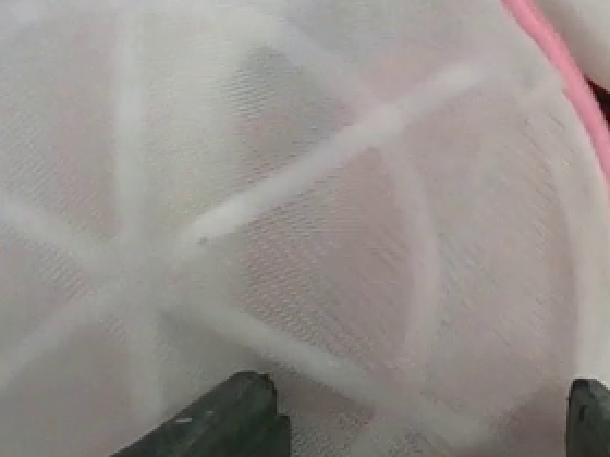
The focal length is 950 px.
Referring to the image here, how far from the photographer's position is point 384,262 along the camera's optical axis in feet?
0.469

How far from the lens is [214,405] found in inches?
4.98

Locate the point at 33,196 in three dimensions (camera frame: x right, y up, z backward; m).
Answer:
(-0.040, 0.005, -0.152)

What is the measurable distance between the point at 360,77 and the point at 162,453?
0.208 feet

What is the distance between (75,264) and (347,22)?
0.182 feet

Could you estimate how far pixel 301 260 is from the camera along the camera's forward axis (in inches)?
5.71

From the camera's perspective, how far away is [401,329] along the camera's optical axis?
0.143 m

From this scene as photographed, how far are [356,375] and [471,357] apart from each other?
1.8 centimetres

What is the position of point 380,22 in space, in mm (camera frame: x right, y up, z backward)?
(12, 30, -141)

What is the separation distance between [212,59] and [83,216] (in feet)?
0.101

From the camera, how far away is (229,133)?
5.75 inches

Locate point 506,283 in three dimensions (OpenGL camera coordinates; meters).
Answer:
(0.031, -0.008, -0.141)

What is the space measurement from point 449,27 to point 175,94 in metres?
0.042

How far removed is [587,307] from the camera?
139mm

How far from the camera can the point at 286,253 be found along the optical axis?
0.145 m

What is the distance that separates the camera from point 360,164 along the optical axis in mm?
143

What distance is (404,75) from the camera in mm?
141

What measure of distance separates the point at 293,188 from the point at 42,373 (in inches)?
1.97
